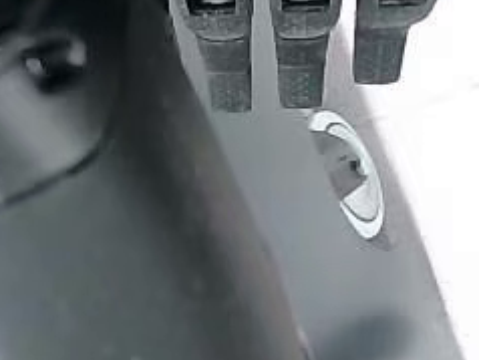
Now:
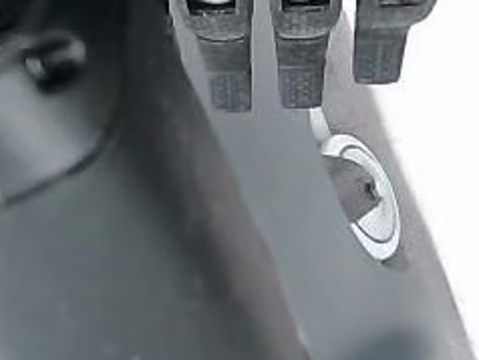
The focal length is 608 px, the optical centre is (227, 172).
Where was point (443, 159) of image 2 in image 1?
[429, 138]
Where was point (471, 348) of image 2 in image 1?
[455, 330]
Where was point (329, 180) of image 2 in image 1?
[318, 156]
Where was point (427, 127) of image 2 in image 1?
[413, 105]
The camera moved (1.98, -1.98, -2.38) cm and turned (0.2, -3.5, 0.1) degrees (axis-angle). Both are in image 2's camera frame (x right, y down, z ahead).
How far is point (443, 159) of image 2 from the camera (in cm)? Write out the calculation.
Match in image 1: (429, 138)
Lens distortion: small
Corrected for the turn = (429, 138) rotated by (-0.2, 3.5, -0.1) degrees = (471, 139)
Shift in x = 471 - 443 = 28 px
Pixels from centre = 471 - 227 = 244 px
Depth = (focal length * move right - pixels from centre * move ahead) / shift = (608 * 1.98 - 244 * (-2.38)) / 28 = (1203.84 - (-580.72)) / 28 = 1784.56 / 28 = 63.7 cm
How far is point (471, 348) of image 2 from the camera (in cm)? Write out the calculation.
Match in image 1: (455, 330)
Lens distortion: small
Corrected for the turn = (455, 330) rotated by (-0.2, 3.5, -0.1) degrees = (499, 336)
Shift in x = 499 - 471 = 28 px
Pixels from centre = 499 - 227 = 272 px
Depth = (focal length * move right - pixels from centre * move ahead) / shift = (608 * 1.98 - 272 * (-2.38)) / 28 = (1203.84 - (-647.36)) / 28 = 1851.2 / 28 = 66.1 cm
